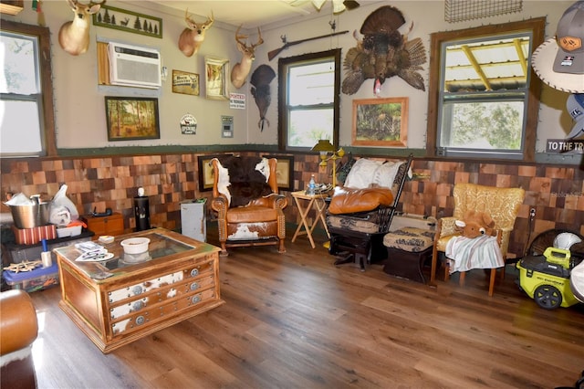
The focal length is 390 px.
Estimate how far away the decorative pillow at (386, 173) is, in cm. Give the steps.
Opposite edges: (372, 182), (404, 161)
Actual size ≈ 38.7 cm
Size in pixels = √((404 − 372)² + (182 − 161)²) = 38 px
Depth = focal length × actual size ÷ size in pixels = 390 × 38.7 ÷ 38 = 397.2 cm
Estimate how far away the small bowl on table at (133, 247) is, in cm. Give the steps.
Opposite edges: (120, 244), (149, 244)
Actual size ≈ 20.7 cm
Size in pixels = 149 − 120 = 29 px
Depth = focal length × actual size ÷ size in pixels = 390 × 20.7 ÷ 29 = 278.4 cm
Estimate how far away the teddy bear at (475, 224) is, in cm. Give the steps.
Opposite edges: (455, 224), (495, 224)
Actual size ≈ 33.4 cm
Size in pixels = 495 − 455 = 40 px
Depth = focal length × actual size ÷ size in pixels = 390 × 33.4 ÷ 40 = 325.6 cm
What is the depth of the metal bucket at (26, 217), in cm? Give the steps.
Opposite edges: (12, 217), (48, 215)
Actual size ≈ 32.0 cm
Size in pixels = √((48 − 12)² + (217 − 215)²) = 36 px
Depth = focal length × actual size ÷ size in pixels = 390 × 32.0 ÷ 36 = 346.7 cm
